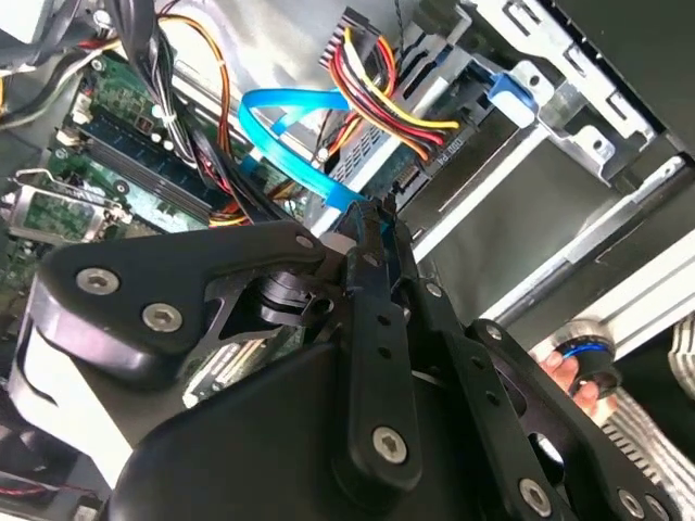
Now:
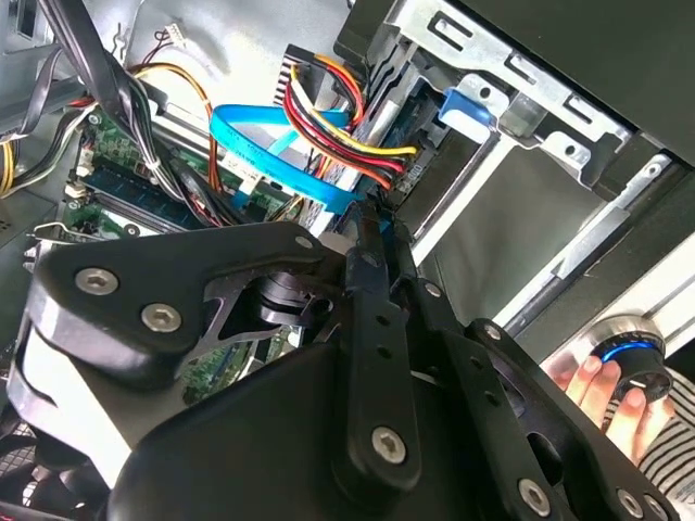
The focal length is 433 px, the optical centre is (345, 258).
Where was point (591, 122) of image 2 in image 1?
[626, 119]
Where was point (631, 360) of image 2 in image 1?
[587, 360]
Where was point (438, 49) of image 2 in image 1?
[507, 31]
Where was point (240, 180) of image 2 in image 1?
[249, 147]
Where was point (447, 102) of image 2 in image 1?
[497, 85]
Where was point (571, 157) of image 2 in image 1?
[597, 152]
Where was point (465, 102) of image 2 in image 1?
[513, 87]
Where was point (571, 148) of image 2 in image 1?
[599, 143]
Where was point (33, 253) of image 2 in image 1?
[11, 199]
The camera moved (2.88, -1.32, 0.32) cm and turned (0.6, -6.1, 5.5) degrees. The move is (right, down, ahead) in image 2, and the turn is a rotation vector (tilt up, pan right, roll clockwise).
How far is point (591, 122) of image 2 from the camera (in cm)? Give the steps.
Match in image 1: (626, 119)
Lens distortion: small
Corrected for the turn = (626, 119) rotated by (-0.6, 6.1, -5.5) degrees = (679, 83)
Shift in x = 679 - 591 = 88 px
Pixels from centre = 679 - 345 = 334 px
Depth = (focal length × move right - pixels from centre × move ahead) / shift = (433 × 2.88 - 334 × 0.32) / 88 = (1247.04 - 106.88) / 88 = 1140.16 / 88 = 13.0 cm
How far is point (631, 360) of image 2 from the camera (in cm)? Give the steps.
Match in image 1: (587, 360)
Lens distortion: small
Corrected for the turn = (587, 360) rotated by (-0.6, 6.1, -5.5) degrees = (662, 344)
Shift in x = 662 - 631 = 31 px
Pixels from centre = 662 - 345 = 317 px
Depth = (focal length × move right - pixels from centre × move ahead) / shift = (433 × 2.88 - 317 × 0.32) / 31 = (1247.04 - 101.44) / 31 = 1145.6 / 31 = 37.0 cm
